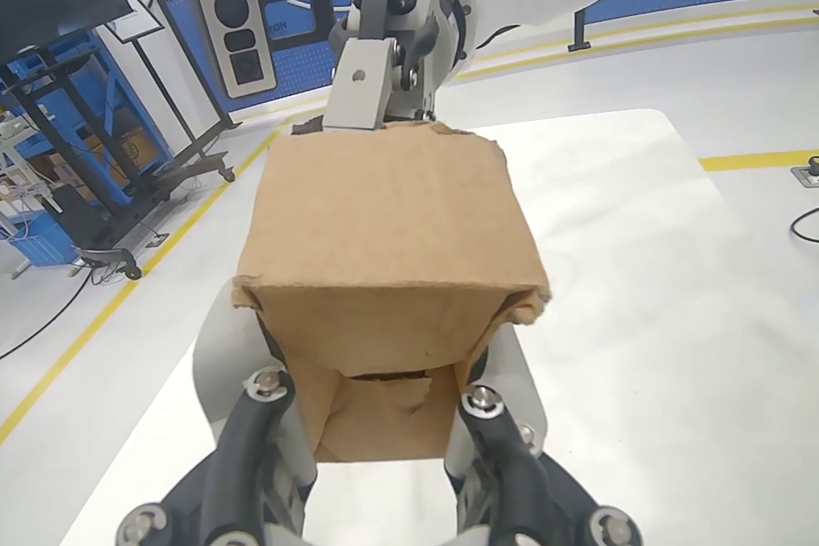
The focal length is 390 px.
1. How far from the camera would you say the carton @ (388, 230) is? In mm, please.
~84 mm
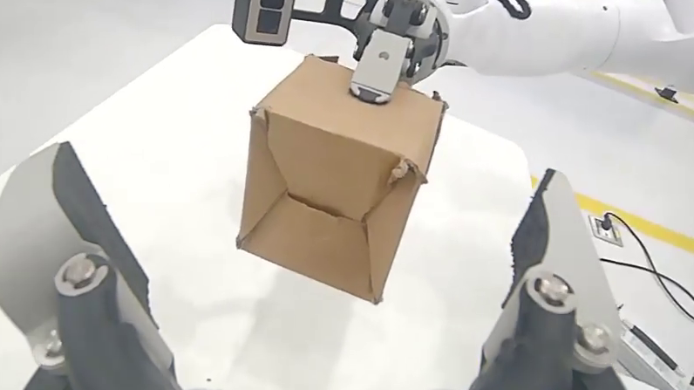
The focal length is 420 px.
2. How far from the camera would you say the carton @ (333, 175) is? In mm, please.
~180 mm
